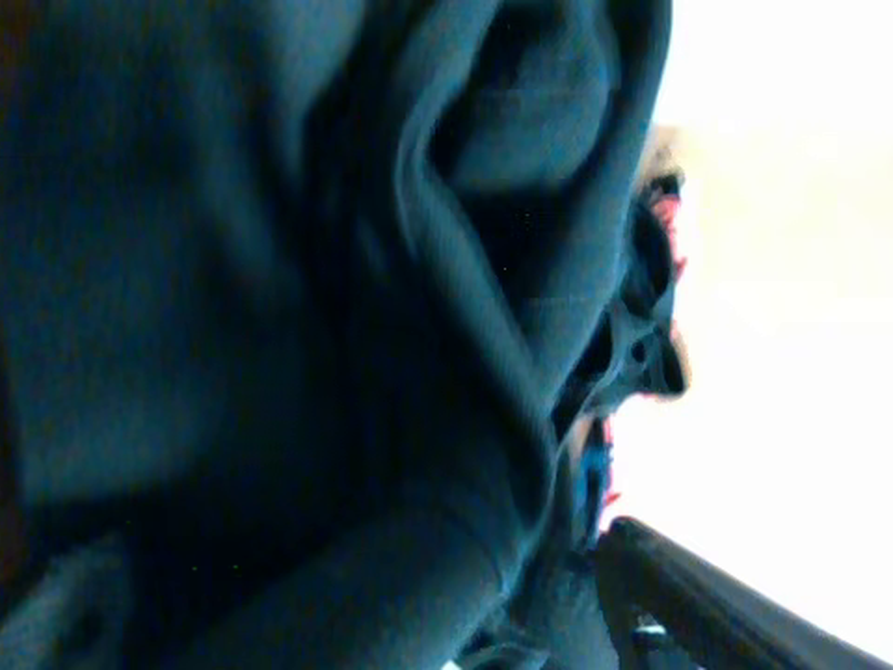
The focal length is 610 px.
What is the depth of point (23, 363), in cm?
8.0
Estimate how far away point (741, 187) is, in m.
0.915
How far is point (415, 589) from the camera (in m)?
0.078
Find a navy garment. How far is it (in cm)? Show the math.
Location: (293, 354)
Endpoints: (0, 332), (591, 335)
Size in the image = sqrt((591 - 0)^2 + (335 - 332)^2) = 591 px
Real size: about 10.1 cm
Distance = focal length * real size / size in the image = 610 * 10.1 / 591 = 10.4 cm
